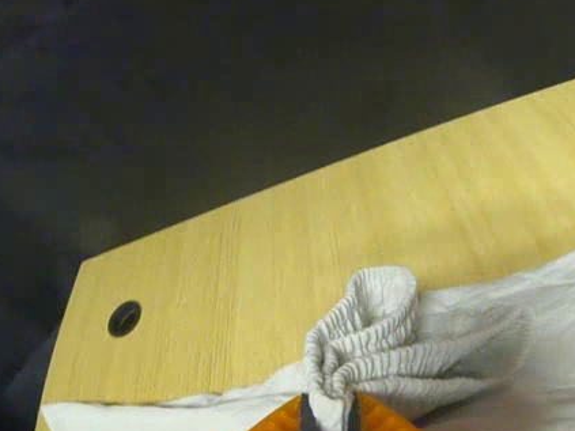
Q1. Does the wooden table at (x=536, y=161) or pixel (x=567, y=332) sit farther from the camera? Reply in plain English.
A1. Between the wooden table at (x=536, y=161) and pixel (x=567, y=332), the greater distance from the camera belongs to the wooden table at (x=536, y=161).

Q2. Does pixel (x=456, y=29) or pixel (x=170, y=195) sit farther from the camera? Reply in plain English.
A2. Between pixel (x=456, y=29) and pixel (x=170, y=195), the greater distance from the camera belongs to pixel (x=170, y=195).

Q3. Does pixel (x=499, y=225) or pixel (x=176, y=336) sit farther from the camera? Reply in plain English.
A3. Between pixel (x=499, y=225) and pixel (x=176, y=336), the greater distance from the camera belongs to pixel (x=176, y=336).

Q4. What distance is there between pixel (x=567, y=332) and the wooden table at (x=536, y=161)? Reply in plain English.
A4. The straight-line distance between pixel (x=567, y=332) and the wooden table at (x=536, y=161) is 243 mm.

